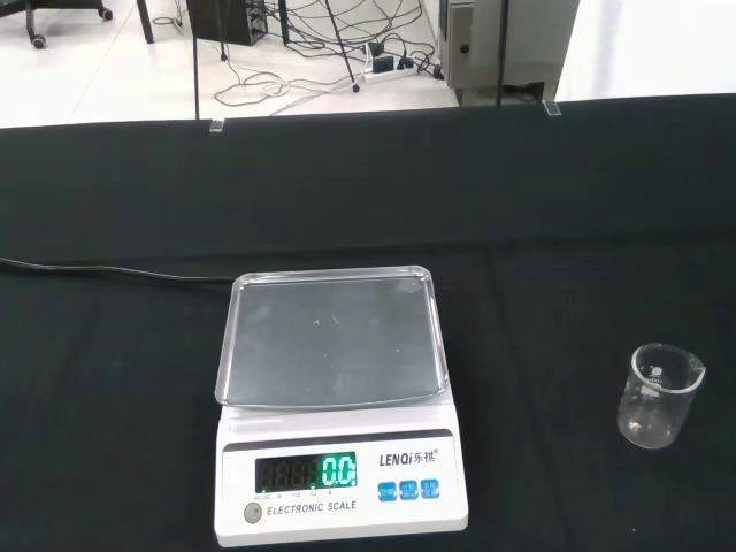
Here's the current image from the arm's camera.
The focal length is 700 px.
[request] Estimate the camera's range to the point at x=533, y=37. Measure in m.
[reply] 2.423 metres or so.
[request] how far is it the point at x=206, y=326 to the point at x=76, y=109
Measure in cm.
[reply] 231.4 centimetres or so.
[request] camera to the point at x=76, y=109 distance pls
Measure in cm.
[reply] Its depth is about 270.4 centimetres.
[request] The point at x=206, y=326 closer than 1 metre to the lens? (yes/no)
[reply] yes
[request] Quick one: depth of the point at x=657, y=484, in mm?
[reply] About 567 millimetres.
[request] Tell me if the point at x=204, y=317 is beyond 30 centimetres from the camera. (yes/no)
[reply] yes
